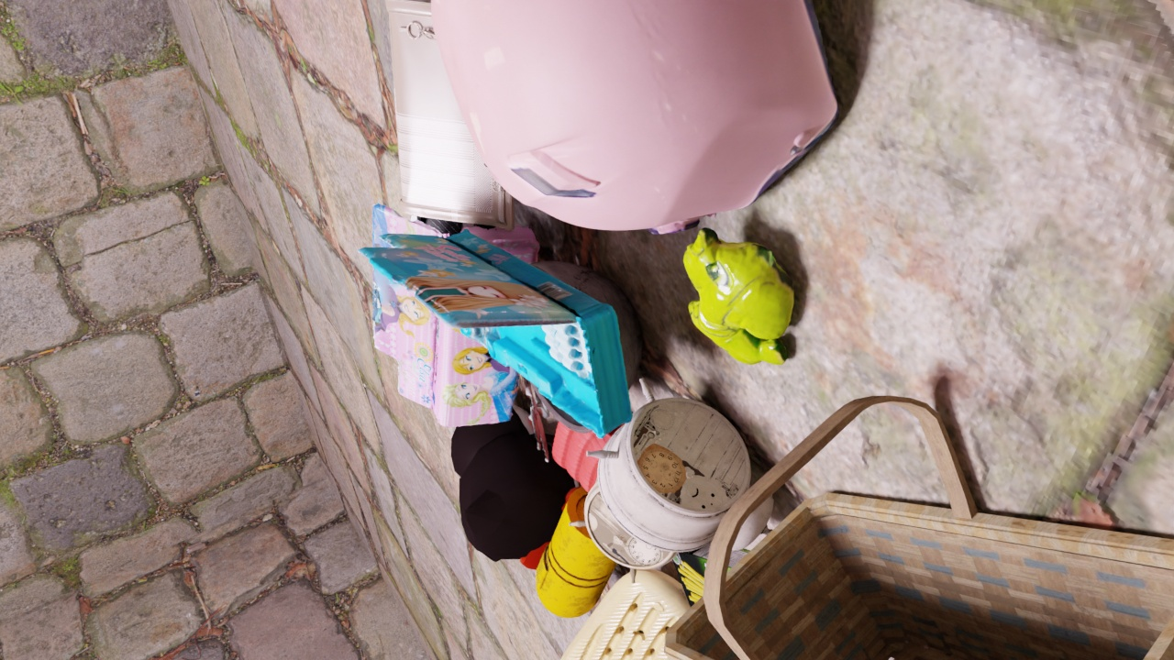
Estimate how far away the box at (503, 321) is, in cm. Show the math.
Edges: (382, 235), (627, 421)
True size ≈ 22.3 cm
Size in pixels = √((627 − 382)² + (421 − 235)²) = 308 px
Focal length ≈ 840 px
Depth = focal length × true size / size in pixels = 840 × 22.3 / 308 = 60.8 cm
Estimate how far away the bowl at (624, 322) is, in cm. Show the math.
Edges: (541, 260), (637, 381)
True size ≈ 12.5 cm
Size in pixels = √((637 − 541)² + (381 − 260)²) = 154 px
Depth = focal length × true size / size in pixels = 840 × 12.5 / 154 = 68.2 cm
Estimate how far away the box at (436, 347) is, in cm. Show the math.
Edges: (478, 227), (477, 425)
True size ≈ 18.9 cm
Size in pixels = √((478 − 477)² + (425 − 227)²) = 198 px
Depth = focal length × true size / size in pixels = 840 × 18.9 / 198 = 80.2 cm
